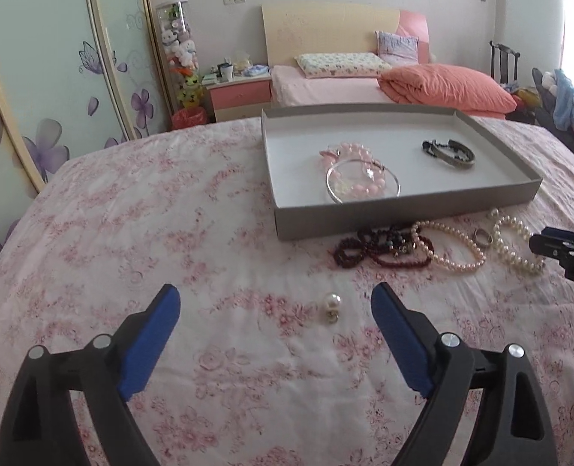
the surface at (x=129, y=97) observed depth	1221 millimetres.
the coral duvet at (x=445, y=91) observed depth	931 millimetres.
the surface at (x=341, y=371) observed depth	138 millimetres.
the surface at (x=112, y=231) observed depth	228 millimetres.
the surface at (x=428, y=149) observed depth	292 millimetres.
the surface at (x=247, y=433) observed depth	114 millimetres.
